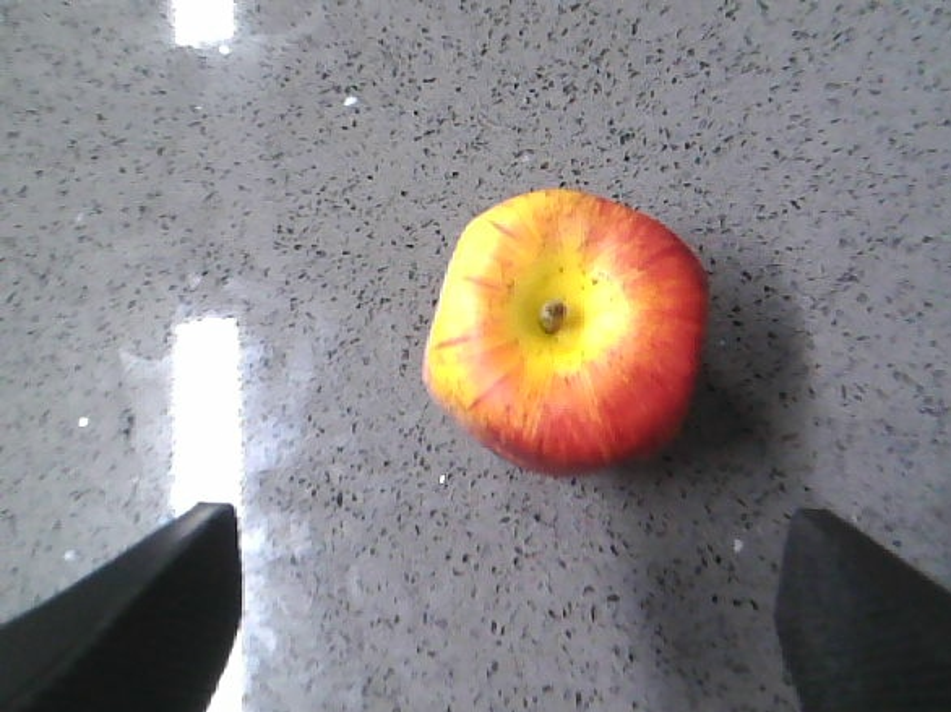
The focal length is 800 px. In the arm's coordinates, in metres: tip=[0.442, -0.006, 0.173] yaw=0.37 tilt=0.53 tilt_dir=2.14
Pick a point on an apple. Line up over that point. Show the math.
Apple: at (563, 347)
Spot straight below the gripper: (553, 523)
Offset right in the image ≈ 0.004 m
Offset up in the image ≈ 0.041 m
Image right, in the arm's axes = (cos(yaw), sin(yaw)) = (cos(0.37), sin(0.37)) = (0.932, 0.362)
Image up, in the arm's axes = (-sin(yaw), cos(yaw)) = (-0.362, 0.932)
Move = offset right × image right + offset up × image up = 0.004 × (0.932, 0.362) + 0.041 × (-0.362, 0.932) = (-0.011, 0.040) m
New position = tip + move = (0.442, -0.006) + (-0.011, 0.040) = (0.431, 0.034) m
Length of the move = √((-0.011)² + 0.040²) = 0.041 m
Already lined up (within 0.02 m)? 0.041 ≥ 0.02, so no
